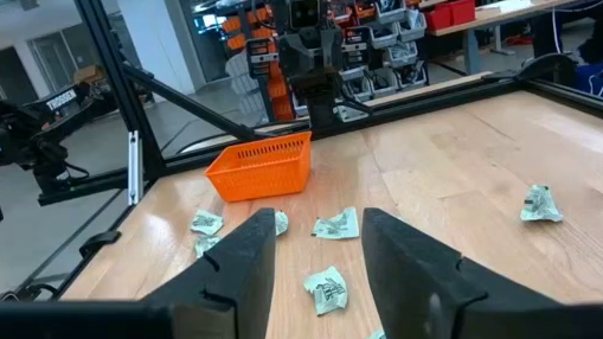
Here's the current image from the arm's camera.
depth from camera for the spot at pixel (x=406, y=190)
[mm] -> 484 millimeters.
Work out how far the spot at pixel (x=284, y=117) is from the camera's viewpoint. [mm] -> 2690 millimeters.
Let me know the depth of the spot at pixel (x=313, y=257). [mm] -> 404 millimeters.
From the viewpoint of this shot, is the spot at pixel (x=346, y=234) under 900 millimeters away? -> Yes.
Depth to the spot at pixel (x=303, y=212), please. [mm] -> 496 millimeters.
